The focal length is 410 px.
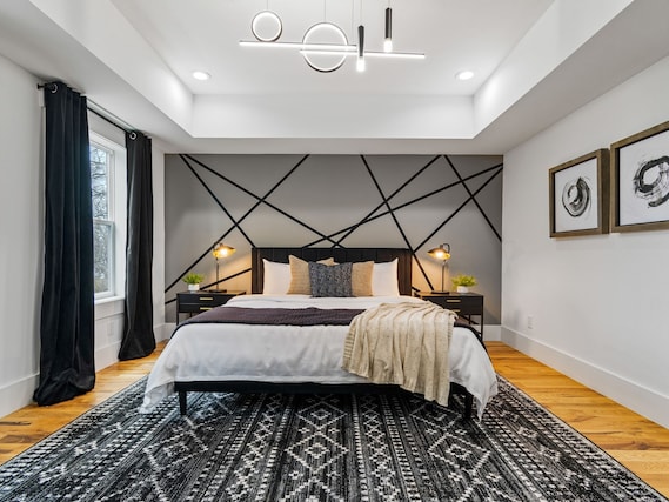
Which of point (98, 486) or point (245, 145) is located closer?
point (98, 486)

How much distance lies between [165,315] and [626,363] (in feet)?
15.8

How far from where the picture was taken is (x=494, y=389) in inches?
105

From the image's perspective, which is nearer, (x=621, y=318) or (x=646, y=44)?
(x=646, y=44)

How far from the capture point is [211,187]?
5226 millimetres

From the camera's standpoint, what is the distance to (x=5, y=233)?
8.92ft

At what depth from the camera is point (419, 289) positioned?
17.1 ft

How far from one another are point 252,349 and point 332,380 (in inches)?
22.3

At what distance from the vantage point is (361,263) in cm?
459

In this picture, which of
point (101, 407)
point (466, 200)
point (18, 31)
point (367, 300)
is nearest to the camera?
point (18, 31)

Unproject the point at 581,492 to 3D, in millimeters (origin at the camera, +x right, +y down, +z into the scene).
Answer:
(1133, 1107, 1890)

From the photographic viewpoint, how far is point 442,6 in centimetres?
281

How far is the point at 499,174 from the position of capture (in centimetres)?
524

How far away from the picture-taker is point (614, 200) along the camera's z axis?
3060 mm

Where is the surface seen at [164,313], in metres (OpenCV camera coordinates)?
(-2.17, 0.79, 5.18)

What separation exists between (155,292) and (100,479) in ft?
10.6

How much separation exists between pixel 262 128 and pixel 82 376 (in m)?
2.83

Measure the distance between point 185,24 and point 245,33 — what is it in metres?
0.44

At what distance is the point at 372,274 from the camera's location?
456cm

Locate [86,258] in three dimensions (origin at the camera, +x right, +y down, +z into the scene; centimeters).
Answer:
(-201, 6, 330)

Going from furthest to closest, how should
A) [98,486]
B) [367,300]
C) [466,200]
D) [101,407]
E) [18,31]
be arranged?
[466,200] → [367,300] → [101,407] → [18,31] → [98,486]

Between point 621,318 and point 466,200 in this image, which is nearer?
point 621,318

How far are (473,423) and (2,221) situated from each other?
3354 millimetres
